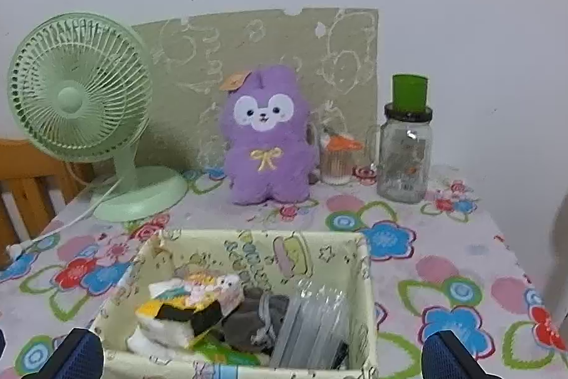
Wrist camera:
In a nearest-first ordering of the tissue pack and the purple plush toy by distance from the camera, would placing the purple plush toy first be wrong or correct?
Wrong.
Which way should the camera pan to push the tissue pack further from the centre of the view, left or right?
Right.
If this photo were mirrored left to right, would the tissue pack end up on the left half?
No.
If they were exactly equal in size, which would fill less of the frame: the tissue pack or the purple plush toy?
The purple plush toy.
